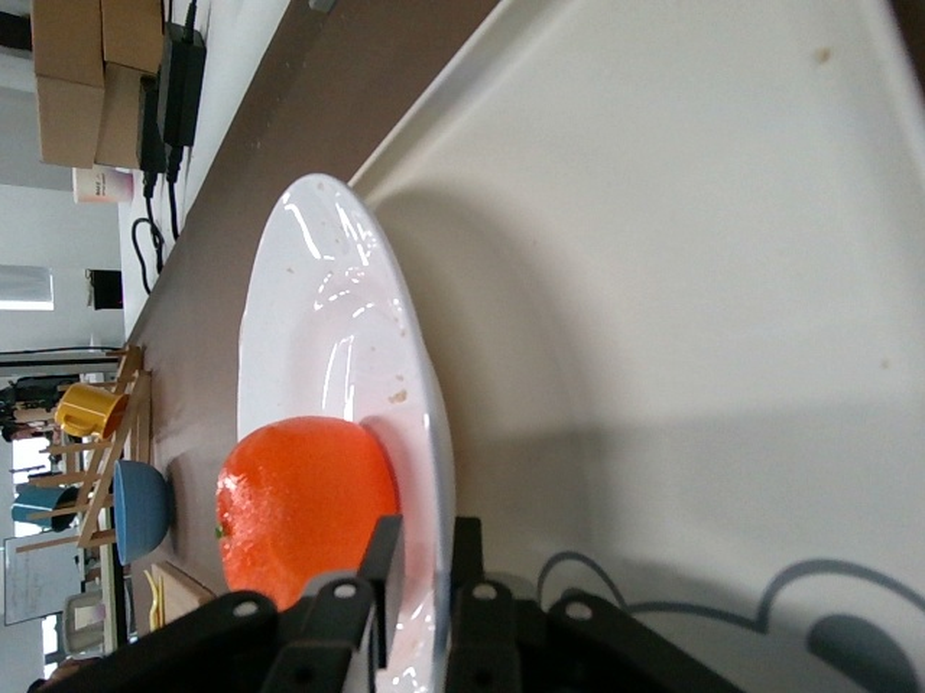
### How far does the TCP still need to travel forward to reach the level of the orange in centimeters?
Still 2.1 cm.

### In the wrist camera's image, what's the vertical gap between the orange and the gripper's pointing direction in centimeters?
0.6 cm up in the wrist view.

### How far to the side of the end effector does the orange lie in centimeters?
Something like 4.2 cm left.

